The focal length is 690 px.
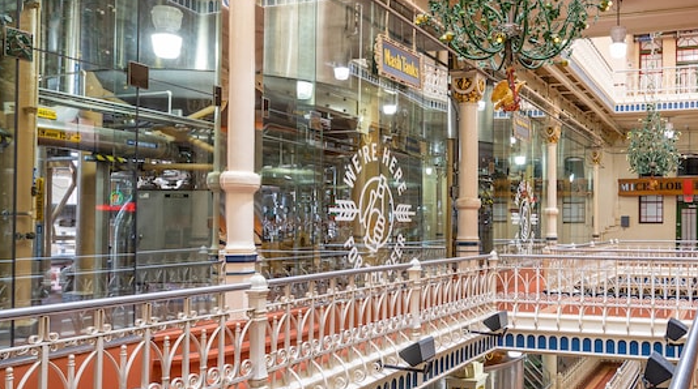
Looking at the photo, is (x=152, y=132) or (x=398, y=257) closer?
(x=152, y=132)

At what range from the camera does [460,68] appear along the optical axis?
1115cm

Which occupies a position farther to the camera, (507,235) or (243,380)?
(507,235)

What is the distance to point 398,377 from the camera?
665 cm

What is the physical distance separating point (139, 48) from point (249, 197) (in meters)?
1.54

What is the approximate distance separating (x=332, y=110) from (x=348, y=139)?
0.48 m

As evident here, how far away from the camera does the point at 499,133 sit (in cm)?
1397

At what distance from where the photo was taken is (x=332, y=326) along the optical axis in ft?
18.3

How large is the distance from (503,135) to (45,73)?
10.3 metres

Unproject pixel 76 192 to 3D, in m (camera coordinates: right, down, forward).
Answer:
(-2.00, -0.03, 5.54)

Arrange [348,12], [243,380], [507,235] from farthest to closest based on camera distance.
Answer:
[507,235]
[348,12]
[243,380]

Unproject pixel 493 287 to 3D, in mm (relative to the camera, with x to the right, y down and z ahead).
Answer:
(1986, 1273, 9352)

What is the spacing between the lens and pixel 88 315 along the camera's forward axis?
593 centimetres

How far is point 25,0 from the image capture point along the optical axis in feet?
17.1

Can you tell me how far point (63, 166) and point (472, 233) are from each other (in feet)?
23.6

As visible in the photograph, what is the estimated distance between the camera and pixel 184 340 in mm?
4208

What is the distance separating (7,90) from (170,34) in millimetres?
1536

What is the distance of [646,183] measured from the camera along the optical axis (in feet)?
86.8

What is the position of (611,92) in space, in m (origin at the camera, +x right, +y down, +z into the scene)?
(7.97, -3.11, 20.05)

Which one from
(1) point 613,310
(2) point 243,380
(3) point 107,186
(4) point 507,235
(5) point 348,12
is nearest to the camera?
(2) point 243,380

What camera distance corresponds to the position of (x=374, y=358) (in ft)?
20.4

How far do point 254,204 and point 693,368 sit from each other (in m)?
5.12

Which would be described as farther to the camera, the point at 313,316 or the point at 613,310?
the point at 613,310
